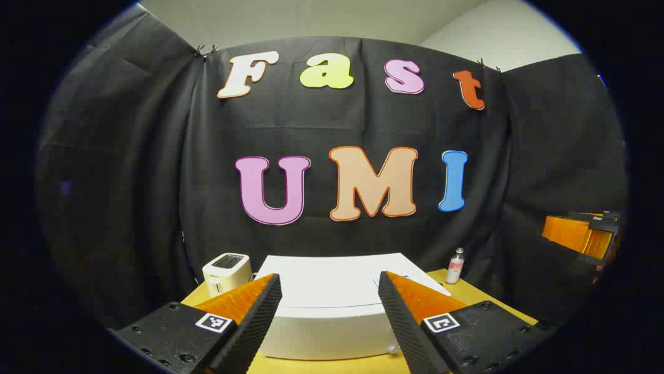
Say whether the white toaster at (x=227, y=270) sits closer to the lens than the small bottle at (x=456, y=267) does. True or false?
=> true
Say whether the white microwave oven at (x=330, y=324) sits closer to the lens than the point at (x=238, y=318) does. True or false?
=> false
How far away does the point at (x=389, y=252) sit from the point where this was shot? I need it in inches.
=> ~29.0 in
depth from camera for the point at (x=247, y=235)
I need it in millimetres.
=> ~740 mm
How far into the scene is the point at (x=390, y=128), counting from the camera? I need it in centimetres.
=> ~71.8 cm
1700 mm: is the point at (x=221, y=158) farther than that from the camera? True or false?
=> false
